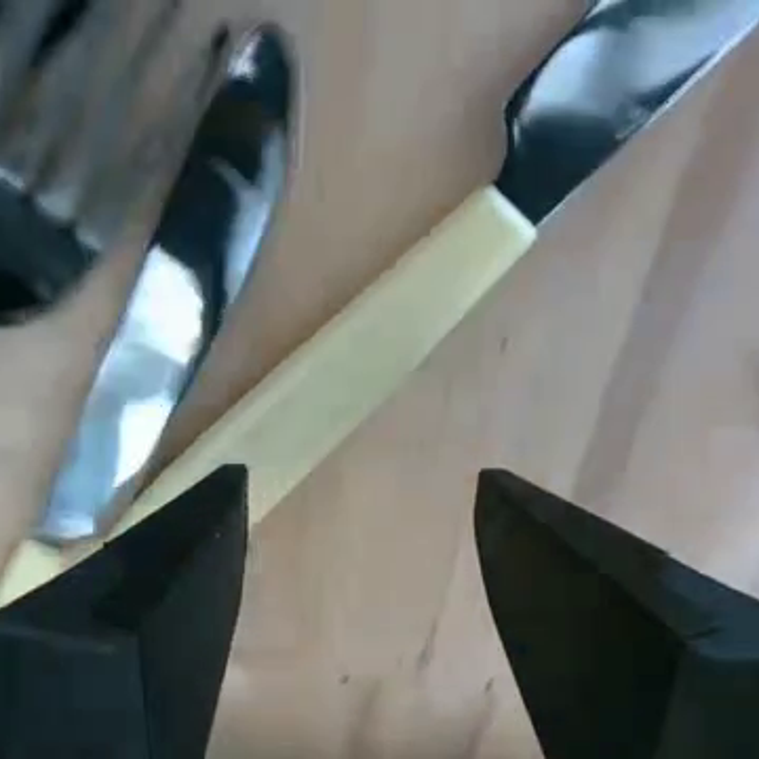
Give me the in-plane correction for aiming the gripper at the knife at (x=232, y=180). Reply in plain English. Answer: Just 2.0 cm left and 5.0 cm up.
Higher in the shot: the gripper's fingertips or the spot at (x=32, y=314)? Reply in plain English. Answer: The spot at (x=32, y=314) is higher in the shot.
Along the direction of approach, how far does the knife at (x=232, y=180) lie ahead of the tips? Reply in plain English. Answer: 0.5 cm.
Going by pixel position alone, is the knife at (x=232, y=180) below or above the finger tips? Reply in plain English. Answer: In the image, the knife at (x=232, y=180) is above the finger tips.
